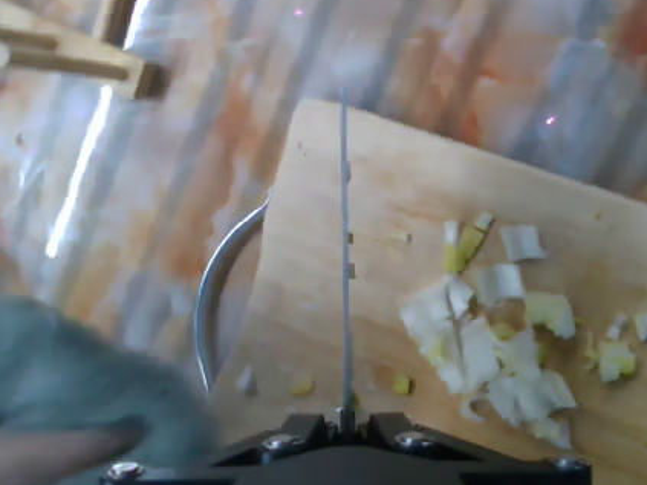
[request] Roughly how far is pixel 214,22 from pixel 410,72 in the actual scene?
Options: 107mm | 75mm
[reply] 107mm
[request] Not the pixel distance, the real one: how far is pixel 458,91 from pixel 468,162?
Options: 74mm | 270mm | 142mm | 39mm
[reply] 39mm
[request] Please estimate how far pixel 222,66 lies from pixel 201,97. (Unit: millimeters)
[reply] 20mm
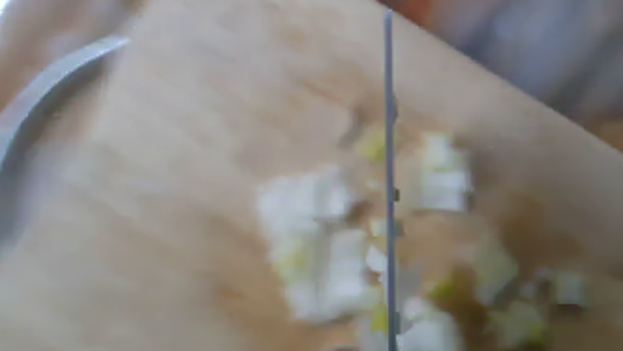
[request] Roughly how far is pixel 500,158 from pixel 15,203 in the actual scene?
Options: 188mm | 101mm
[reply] 188mm
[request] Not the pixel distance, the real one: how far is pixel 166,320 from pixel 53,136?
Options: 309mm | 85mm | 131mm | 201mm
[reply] 85mm
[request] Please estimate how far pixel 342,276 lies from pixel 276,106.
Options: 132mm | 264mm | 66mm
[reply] 66mm
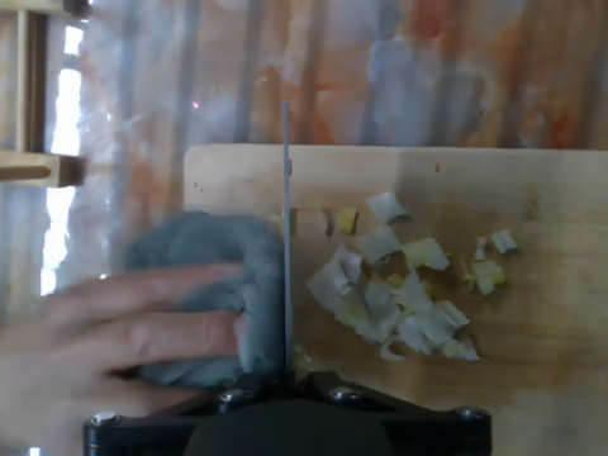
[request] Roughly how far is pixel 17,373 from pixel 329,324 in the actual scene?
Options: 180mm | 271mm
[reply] 180mm
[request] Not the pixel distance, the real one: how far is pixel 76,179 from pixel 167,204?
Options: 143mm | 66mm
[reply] 66mm
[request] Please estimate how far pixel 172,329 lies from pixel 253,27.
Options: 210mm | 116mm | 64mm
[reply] 210mm
